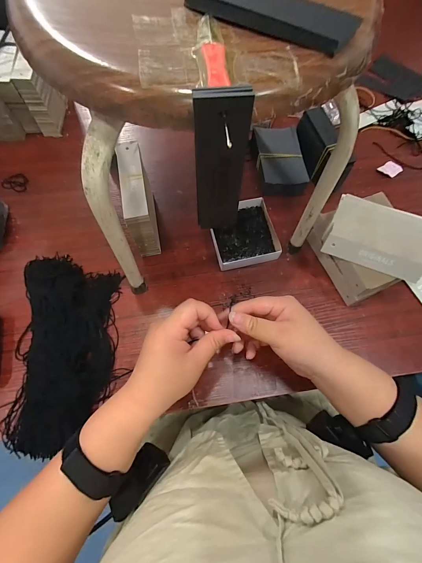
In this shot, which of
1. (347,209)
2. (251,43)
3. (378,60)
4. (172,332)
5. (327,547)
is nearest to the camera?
(327,547)

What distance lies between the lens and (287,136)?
515 millimetres

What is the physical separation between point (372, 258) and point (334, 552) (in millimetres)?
311

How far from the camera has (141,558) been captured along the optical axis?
7.11 inches

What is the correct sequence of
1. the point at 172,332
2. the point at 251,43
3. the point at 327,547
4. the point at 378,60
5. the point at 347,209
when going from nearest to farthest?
the point at 327,547
the point at 251,43
the point at 172,332
the point at 347,209
the point at 378,60

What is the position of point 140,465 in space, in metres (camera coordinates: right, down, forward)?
(-0.075, 0.194, 0.295)

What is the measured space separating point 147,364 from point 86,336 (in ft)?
0.568

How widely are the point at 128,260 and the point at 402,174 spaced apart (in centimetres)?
52.3

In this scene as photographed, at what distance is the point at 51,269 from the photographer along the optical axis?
41.4 cm

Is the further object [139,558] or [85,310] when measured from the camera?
[85,310]

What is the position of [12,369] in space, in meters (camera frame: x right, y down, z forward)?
(-0.278, 0.123, 0.391)

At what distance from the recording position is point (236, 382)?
0.391 meters

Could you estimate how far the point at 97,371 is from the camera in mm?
384

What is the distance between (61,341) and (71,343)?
1.2 centimetres

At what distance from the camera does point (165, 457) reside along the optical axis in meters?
0.319

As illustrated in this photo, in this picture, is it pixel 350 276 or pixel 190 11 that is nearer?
pixel 190 11

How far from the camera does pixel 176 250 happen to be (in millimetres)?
463

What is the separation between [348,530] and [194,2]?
1.243 ft

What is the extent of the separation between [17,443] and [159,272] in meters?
0.291

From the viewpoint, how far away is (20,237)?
18.61 inches

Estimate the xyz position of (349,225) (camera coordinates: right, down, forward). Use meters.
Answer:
(0.185, -0.074, 0.372)

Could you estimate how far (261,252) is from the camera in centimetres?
45.8

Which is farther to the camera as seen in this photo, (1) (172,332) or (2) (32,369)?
(2) (32,369)
